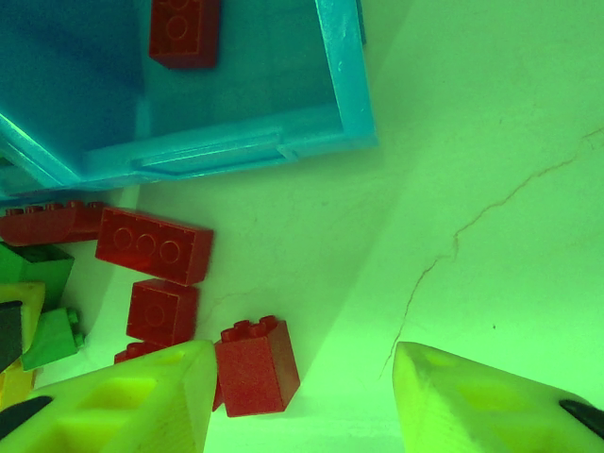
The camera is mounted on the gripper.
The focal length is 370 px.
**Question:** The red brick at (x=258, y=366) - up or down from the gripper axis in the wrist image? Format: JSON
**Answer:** {"value": "down"}

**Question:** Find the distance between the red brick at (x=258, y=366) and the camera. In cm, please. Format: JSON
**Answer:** {"value_cm": 18.3}

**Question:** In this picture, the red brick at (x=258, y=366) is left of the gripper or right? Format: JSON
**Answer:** {"value": "left"}

